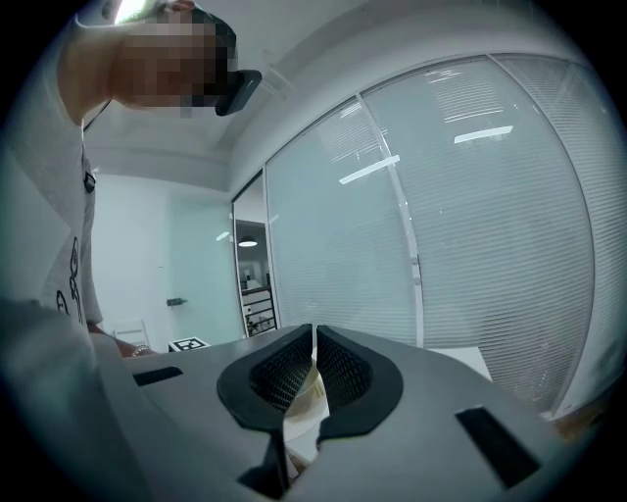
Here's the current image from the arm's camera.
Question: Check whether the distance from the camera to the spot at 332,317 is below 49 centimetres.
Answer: no

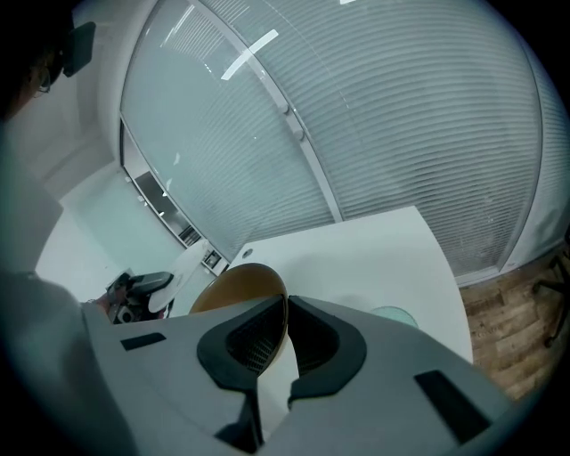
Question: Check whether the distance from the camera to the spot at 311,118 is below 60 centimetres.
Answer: yes

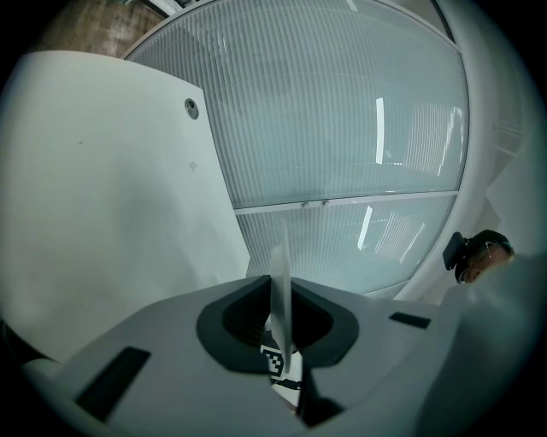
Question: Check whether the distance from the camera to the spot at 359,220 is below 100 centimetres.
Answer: yes

